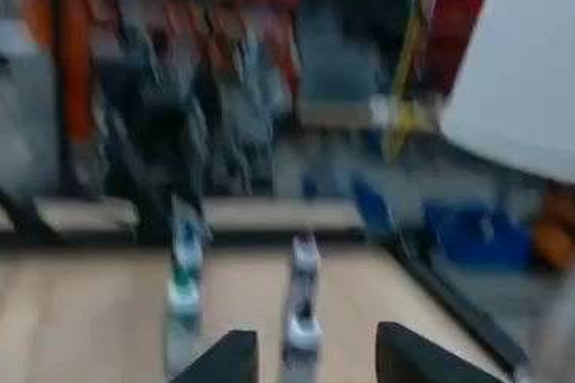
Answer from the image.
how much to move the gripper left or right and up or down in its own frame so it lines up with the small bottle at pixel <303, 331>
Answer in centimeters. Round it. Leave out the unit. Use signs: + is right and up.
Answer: (2, -16)
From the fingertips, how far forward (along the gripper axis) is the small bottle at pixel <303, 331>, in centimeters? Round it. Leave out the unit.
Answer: 28
